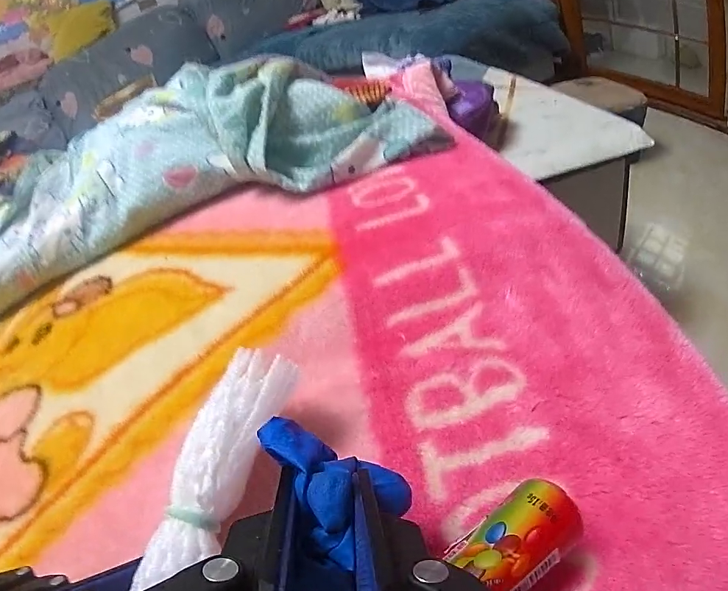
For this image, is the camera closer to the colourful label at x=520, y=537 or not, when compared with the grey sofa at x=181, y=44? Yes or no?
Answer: Yes
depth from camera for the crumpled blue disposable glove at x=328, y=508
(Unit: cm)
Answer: Roughly 9.8 centimeters
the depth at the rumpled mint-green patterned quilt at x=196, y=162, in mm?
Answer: Roughly 393 millimeters
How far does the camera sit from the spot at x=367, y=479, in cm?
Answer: Roughly 10.6 centimeters
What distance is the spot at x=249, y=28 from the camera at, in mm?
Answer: Roughly 2319 millimeters
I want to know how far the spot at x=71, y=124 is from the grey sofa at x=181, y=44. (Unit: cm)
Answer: Roughly 75.3 centimeters
